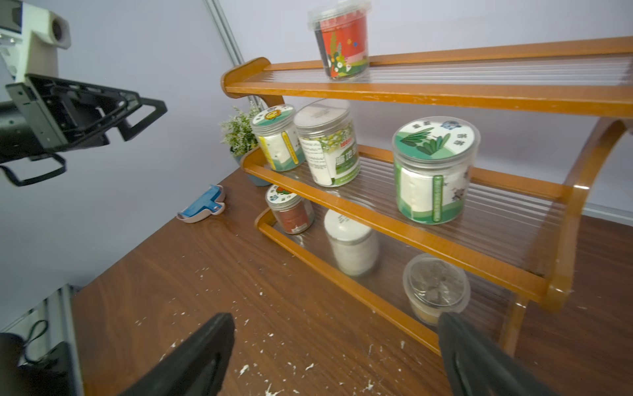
So which is further, the point at (224,276) or the point at (142,145)?
The point at (142,145).
So which is further, the point at (379,378) or the point at (288,18)?
The point at (288,18).
So which is further, the point at (179,85) or the point at (138,302)?
The point at (179,85).
